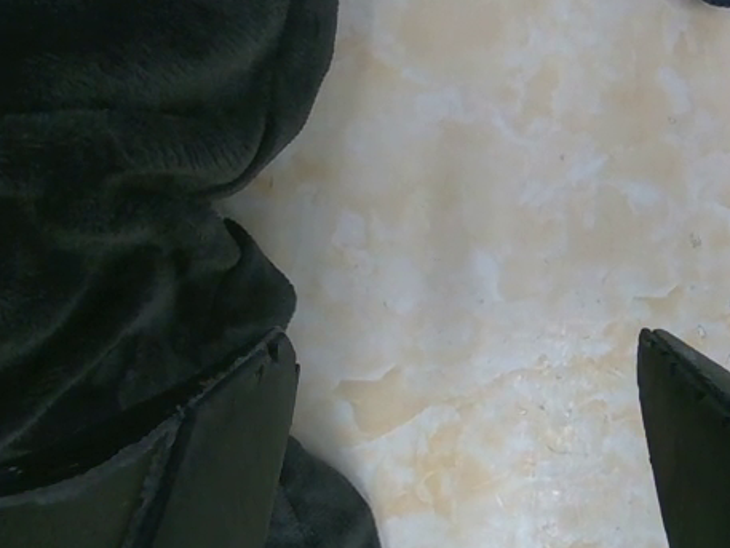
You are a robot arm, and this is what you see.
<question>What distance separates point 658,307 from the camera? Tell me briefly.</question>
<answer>Seen from the camera, point 658,307 lies at a depth of 33.0 cm.</answer>
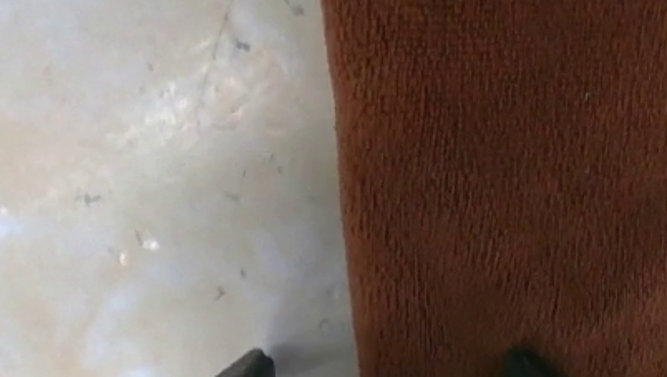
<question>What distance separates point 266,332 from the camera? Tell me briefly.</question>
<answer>Seen from the camera, point 266,332 lies at a depth of 15.0 cm.</answer>
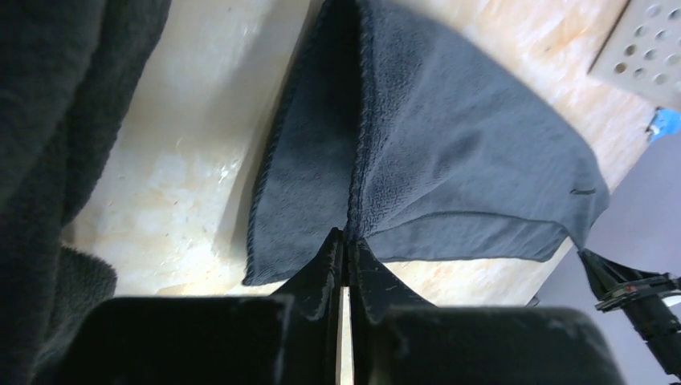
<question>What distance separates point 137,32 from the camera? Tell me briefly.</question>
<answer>Seen from the camera, point 137,32 lies at a depth of 10.6 cm.</answer>
